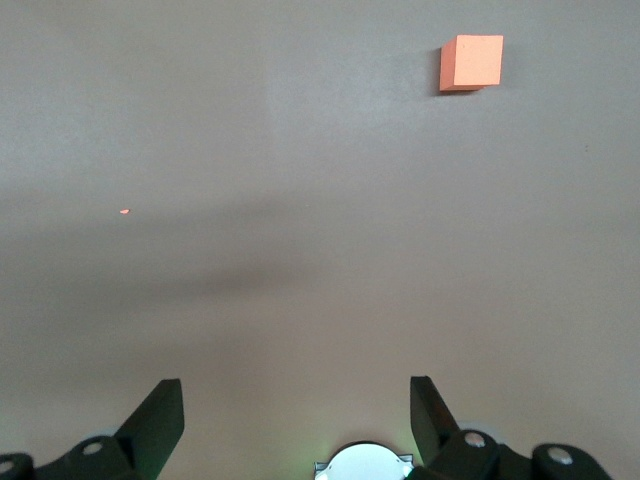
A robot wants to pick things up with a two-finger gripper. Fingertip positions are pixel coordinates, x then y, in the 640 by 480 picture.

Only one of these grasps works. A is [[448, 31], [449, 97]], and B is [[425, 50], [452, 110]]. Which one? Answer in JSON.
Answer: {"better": "A", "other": "slips"}

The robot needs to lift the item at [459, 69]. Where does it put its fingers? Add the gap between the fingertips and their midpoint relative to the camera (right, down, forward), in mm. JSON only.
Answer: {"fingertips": [[461, 32], [482, 96]], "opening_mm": 89, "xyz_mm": [204, -240, 523]}

